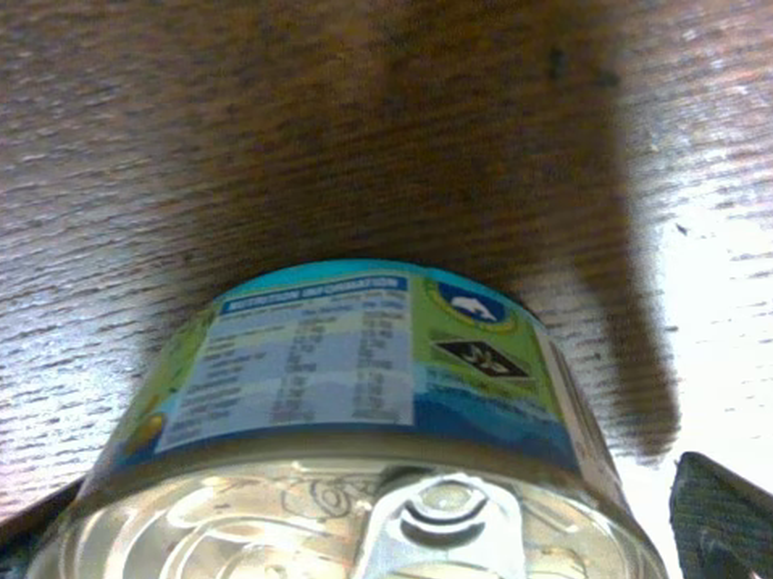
Operator: What planar move lines the claw up with the tin can near 357,441, no forward motion?
Robot: Move 0.5 cm to the left and 3.4 cm up.
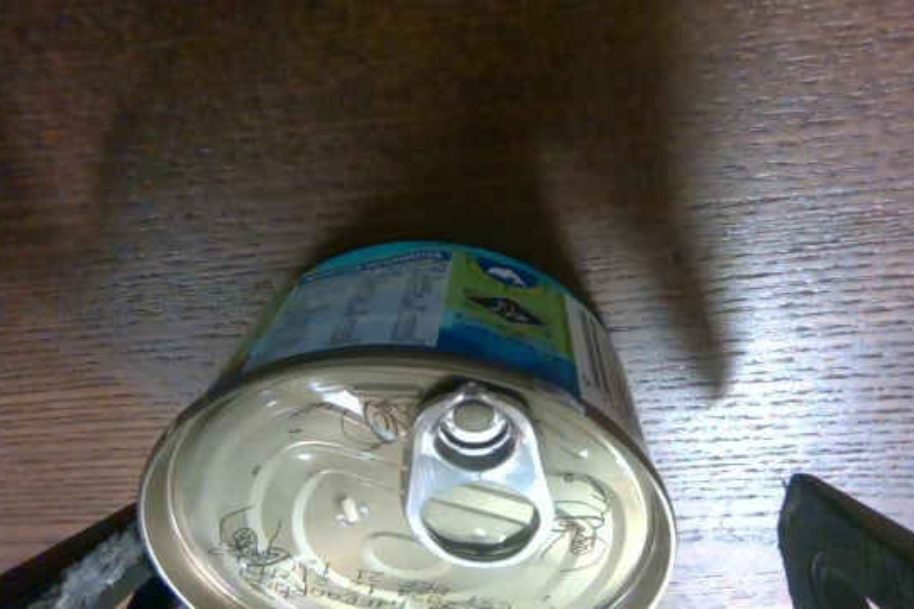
Operator: What planar move lines the claw up with the tin can near 401,466, no forward motion?
Robot: Move 1.3 cm to the left and 2.1 cm up.
